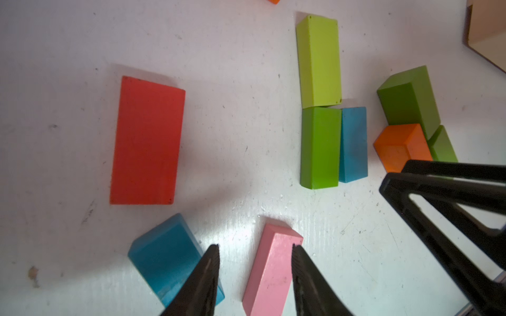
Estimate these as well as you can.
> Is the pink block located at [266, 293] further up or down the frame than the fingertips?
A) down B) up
A)
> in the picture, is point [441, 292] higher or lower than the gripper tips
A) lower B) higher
A)
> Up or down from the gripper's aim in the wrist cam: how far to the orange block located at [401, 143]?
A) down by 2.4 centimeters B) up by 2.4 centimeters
B)
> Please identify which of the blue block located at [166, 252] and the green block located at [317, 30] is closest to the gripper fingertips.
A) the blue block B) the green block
A)
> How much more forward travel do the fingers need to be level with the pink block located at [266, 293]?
1.0 centimeters
